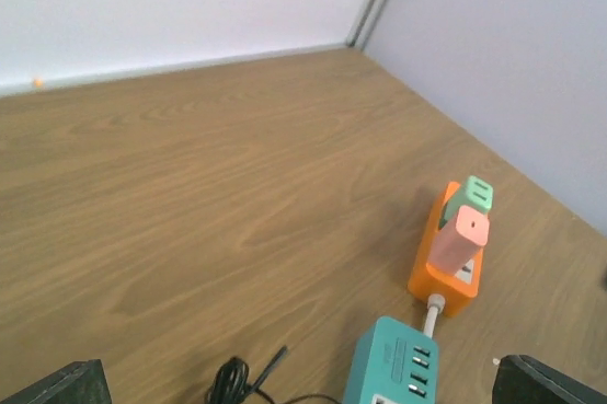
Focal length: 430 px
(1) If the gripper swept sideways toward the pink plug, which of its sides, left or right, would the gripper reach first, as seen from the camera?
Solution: Left
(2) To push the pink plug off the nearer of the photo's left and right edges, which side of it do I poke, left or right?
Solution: Left
